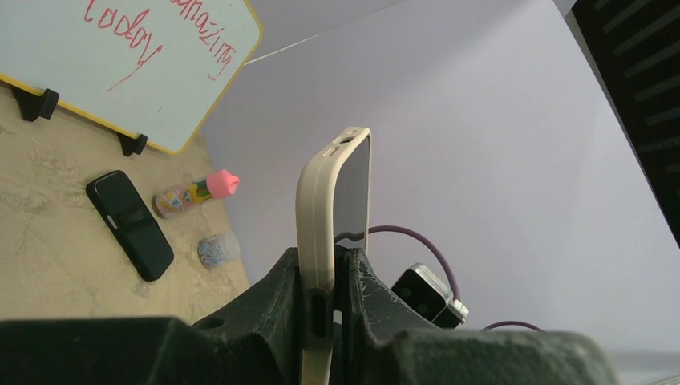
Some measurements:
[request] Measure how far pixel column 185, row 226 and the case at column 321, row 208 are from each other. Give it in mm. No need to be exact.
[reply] Around 577 mm
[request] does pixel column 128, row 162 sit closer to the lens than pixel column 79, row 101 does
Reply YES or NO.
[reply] NO
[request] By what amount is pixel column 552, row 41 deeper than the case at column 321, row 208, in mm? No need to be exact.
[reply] Around 703 mm
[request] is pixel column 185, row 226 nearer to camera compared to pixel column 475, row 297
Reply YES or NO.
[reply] YES
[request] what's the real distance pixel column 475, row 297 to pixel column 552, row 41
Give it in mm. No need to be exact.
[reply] Around 624 mm
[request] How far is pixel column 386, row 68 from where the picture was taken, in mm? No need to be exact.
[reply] Around 838 mm
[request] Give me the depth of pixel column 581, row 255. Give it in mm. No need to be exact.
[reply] Around 745 mm
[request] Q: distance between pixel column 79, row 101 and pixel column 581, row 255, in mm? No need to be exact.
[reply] Around 931 mm
